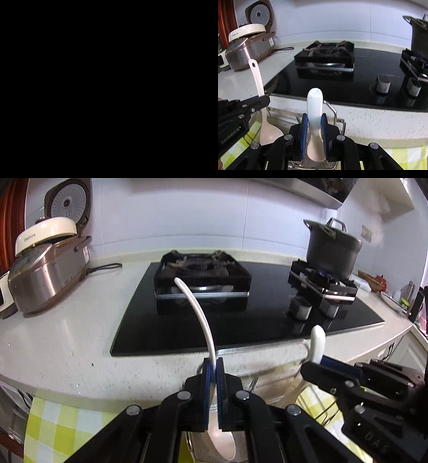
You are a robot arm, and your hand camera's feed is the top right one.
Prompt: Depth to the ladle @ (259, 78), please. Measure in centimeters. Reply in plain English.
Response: The estimated depth of the ladle @ (259, 78) from the camera is 14.8 cm.

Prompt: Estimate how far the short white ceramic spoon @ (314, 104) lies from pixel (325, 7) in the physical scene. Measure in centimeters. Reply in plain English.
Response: distance from pixel (325, 7) to the short white ceramic spoon @ (314, 104) is roughly 66.6 cm

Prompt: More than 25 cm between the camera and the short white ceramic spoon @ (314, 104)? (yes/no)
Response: No

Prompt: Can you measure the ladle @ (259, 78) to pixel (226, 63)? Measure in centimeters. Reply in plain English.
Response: The actual distance between the ladle @ (259, 78) and pixel (226, 63) is close to 75.0 cm.

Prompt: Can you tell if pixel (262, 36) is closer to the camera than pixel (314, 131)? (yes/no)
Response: No

